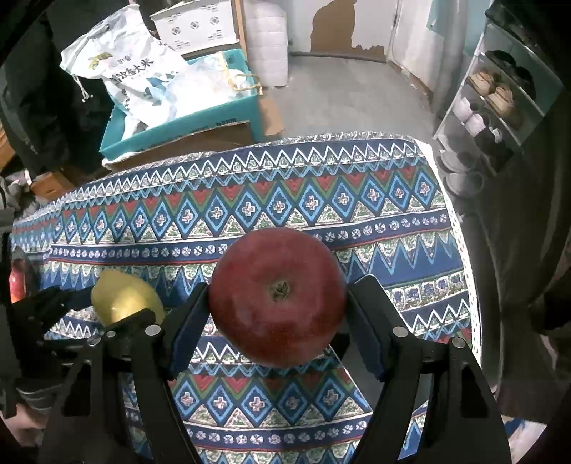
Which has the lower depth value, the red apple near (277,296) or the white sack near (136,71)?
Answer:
The red apple, I think.
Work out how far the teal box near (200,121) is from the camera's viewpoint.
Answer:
It's roughly 36.1 cm from the lens.
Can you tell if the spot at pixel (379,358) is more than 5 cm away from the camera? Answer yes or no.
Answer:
yes
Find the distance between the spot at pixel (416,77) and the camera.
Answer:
The camera is 97.1 cm from the spot at pixel (416,77).
